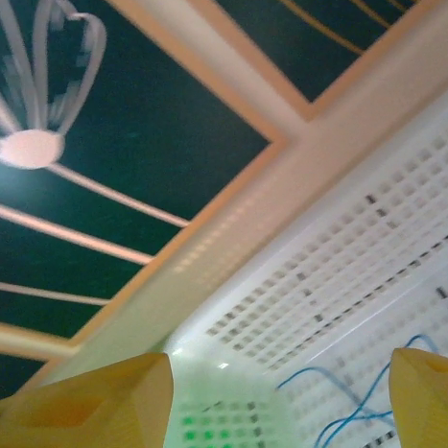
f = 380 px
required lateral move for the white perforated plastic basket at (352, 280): Right.
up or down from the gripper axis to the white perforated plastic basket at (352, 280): Down.
